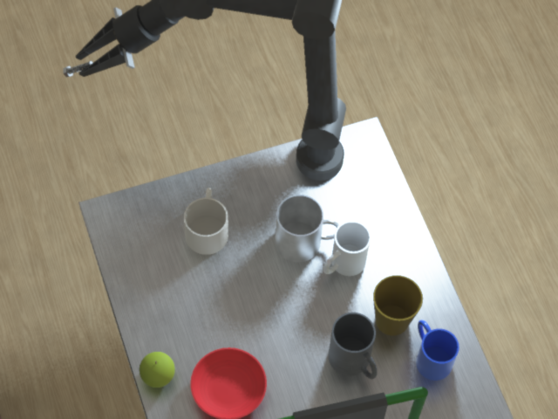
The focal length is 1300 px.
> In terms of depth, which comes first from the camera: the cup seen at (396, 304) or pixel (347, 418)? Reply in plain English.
Pixel (347, 418), I think.
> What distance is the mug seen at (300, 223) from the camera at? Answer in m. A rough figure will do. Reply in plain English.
It's about 2.5 metres away.
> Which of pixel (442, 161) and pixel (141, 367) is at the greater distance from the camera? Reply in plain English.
Pixel (442, 161) is further.
